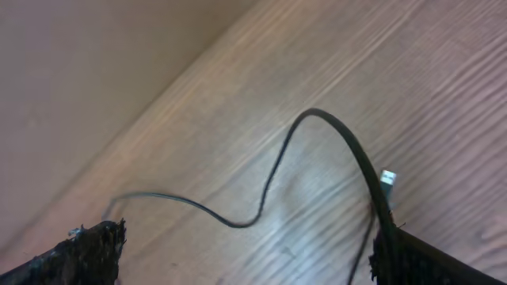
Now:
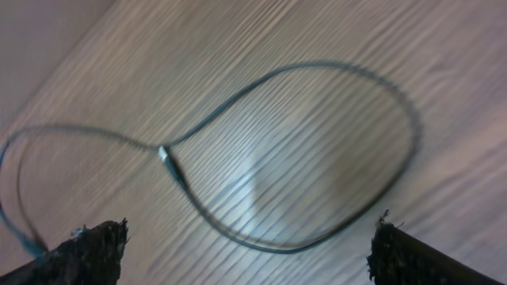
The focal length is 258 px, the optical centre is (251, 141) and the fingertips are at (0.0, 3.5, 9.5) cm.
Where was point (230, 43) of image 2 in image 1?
[327, 68]
